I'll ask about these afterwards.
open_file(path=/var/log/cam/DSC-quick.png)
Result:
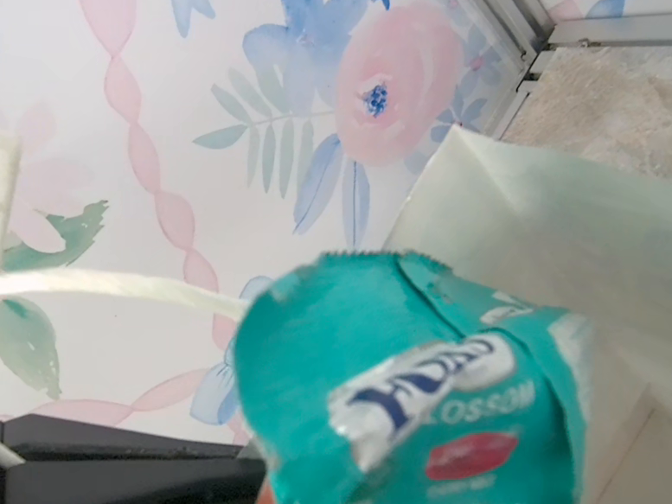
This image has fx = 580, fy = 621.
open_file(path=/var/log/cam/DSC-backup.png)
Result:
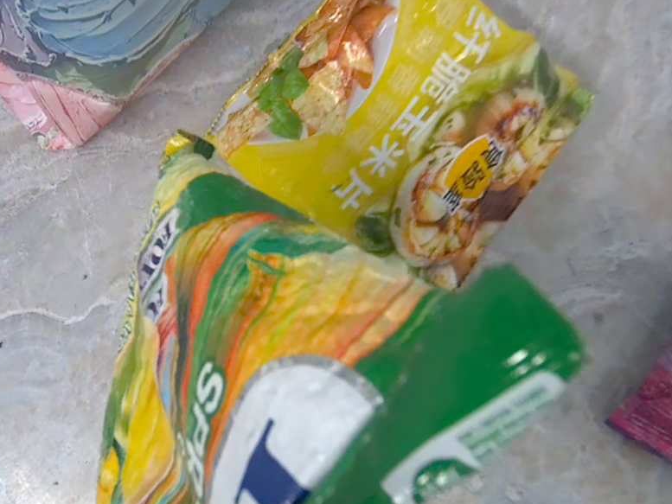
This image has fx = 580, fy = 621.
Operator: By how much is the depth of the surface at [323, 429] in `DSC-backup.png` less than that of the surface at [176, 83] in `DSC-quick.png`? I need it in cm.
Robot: 36.1 cm
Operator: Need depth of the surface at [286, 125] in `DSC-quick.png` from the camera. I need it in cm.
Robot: ~50.6 cm
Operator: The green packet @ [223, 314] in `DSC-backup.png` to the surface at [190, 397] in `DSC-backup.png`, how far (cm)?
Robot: ~1.7 cm
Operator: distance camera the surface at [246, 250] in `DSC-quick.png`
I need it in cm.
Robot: ~51.0 cm
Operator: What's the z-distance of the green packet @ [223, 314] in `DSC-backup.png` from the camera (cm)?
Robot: ~10.8 cm
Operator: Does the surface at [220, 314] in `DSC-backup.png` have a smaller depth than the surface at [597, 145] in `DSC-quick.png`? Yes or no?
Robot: Yes
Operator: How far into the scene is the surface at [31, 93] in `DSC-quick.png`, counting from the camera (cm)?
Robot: ~38.4 cm
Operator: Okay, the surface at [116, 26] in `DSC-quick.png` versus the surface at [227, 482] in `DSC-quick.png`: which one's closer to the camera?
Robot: The surface at [227, 482] in `DSC-quick.png`
